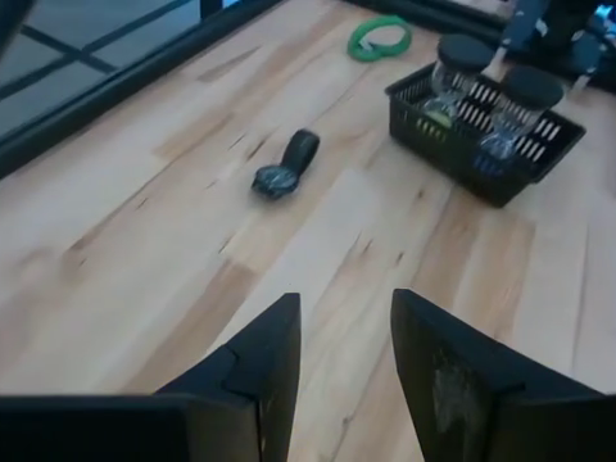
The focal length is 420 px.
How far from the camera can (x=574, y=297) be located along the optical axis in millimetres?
322

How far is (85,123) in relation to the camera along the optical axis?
0.384m

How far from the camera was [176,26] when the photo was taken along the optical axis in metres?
2.248

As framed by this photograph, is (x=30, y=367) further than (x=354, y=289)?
No

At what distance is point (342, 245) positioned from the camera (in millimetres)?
329

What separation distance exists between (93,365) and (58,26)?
2470 millimetres

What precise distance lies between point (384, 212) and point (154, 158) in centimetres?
20.7

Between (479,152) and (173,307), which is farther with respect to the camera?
(479,152)

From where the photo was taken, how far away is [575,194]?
39.8 centimetres

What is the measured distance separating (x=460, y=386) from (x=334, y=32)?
0.566m

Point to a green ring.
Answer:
(377, 39)

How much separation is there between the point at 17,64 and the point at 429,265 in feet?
7.333

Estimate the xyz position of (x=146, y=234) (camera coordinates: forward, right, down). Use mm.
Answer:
(317, -123, 2)

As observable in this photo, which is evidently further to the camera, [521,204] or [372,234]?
[521,204]

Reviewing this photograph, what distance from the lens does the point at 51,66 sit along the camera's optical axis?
1900mm

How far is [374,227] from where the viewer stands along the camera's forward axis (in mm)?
345

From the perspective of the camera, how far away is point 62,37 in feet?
6.763

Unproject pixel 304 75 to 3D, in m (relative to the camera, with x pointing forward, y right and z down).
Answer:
(0.480, -0.004, -0.180)
